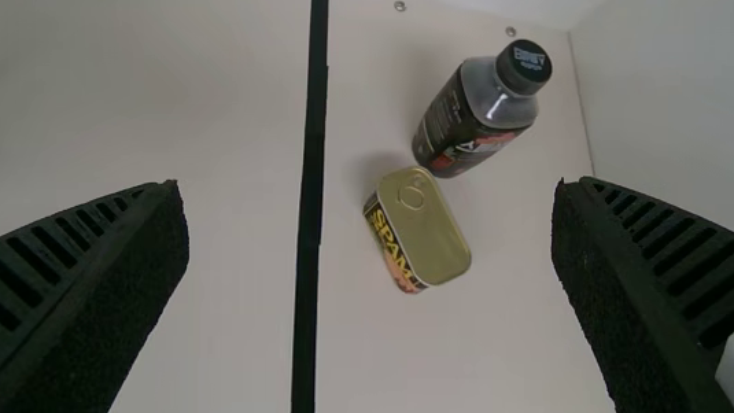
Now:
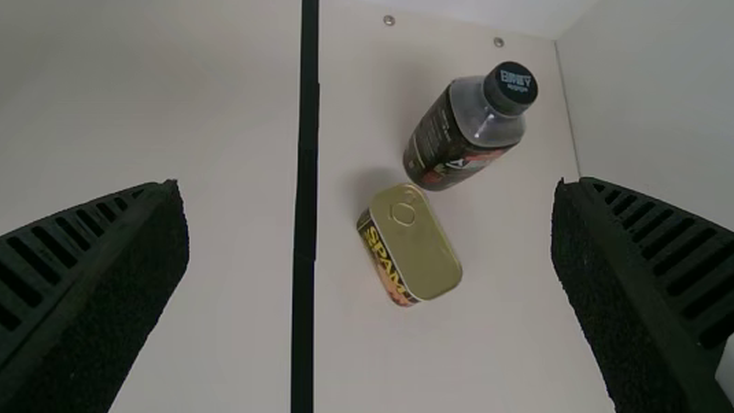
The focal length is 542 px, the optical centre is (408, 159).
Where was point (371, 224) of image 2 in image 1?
[378, 207]
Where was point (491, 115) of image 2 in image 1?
[504, 95]
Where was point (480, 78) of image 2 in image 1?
[493, 58]
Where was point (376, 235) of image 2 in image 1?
[383, 218]
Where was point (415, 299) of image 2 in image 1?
[422, 285]
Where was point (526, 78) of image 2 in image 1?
[540, 57]
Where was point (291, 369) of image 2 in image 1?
[293, 354]
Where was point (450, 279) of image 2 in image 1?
[459, 264]
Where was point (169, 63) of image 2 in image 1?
[176, 42]
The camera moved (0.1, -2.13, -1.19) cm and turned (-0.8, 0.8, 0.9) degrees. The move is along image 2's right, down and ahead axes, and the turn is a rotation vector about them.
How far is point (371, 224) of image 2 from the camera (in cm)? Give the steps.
In image 1: (378, 207)
Lens distortion: small
Corrected for the turn = (378, 207) rotated by (0.8, -0.8, -0.9) degrees = (371, 200)
Disparity in y = 200 - 224 = -24 px
Pixels from centre = 200 - 159 = 41 px
Depth = (focal length * move down - pixels from centre * move ahead) / disparity = (542 * (-2.13) - 41 * (-1.19)) / (-24) = (-1154.46 - (-48.79)) / (-24) = -1105.67 / (-24) = 46.1 cm
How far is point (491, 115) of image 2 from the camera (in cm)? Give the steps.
In image 1: (504, 95)
Lens distortion: small
Corrected for the turn = (504, 95) rotated by (0.8, -0.8, -0.9) degrees = (495, 86)
Disparity in y = 86 - 115 = -29 px
Pixels from centre = 86 - 159 = -73 px
Depth = (focal length * move down - pixels from centre * move ahead) / disparity = (542 * (-2.13) - (-73) * (-1.19)) / (-29) = (-1154.46 - 86.87) / (-29) = -1241.33 / (-29) = 42.8 cm
